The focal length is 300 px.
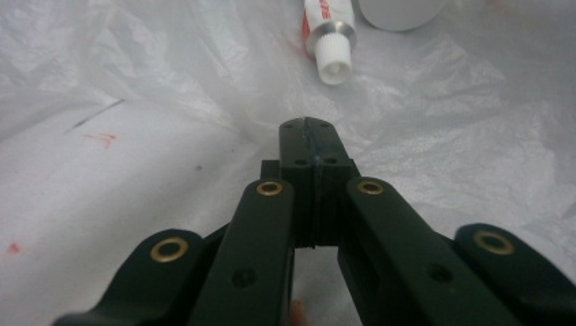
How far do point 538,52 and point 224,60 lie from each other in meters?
0.158

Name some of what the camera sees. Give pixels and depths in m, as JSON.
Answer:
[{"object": "small tube", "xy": [329, 34], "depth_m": 0.123}]

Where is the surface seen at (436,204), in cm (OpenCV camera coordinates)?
(5.5, 1.5, 10.9)

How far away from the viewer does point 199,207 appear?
10.3 cm

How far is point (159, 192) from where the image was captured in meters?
0.104

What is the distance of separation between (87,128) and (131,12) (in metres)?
0.064

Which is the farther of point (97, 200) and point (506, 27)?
point (506, 27)

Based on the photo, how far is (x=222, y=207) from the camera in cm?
10.3

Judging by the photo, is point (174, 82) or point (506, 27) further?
point (506, 27)

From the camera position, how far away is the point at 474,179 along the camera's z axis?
114 mm

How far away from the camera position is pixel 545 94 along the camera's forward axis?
0.447 ft

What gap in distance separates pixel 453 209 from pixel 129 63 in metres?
0.146

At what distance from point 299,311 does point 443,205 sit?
0.064 metres

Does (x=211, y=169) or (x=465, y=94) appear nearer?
(x=211, y=169)

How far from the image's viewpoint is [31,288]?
0.088 m

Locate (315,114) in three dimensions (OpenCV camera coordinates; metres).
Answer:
(0.011, -0.020, 0.123)

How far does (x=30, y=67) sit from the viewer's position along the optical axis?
0.124 m

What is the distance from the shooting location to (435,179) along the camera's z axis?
113mm
